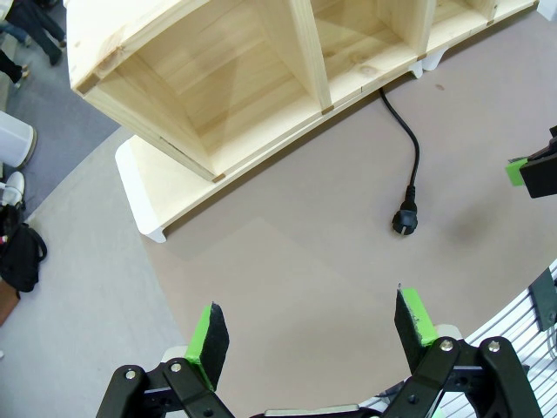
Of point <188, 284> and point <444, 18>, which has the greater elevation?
Point <444, 18>
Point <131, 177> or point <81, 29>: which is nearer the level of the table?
Point <131, 177>
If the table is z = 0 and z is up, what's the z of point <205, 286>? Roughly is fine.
0 mm
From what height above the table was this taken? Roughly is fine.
474 mm
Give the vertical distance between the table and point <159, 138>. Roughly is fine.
216 mm
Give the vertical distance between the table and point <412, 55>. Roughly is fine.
70 mm
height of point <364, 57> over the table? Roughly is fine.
70 mm
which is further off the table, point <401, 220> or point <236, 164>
Point <236, 164>
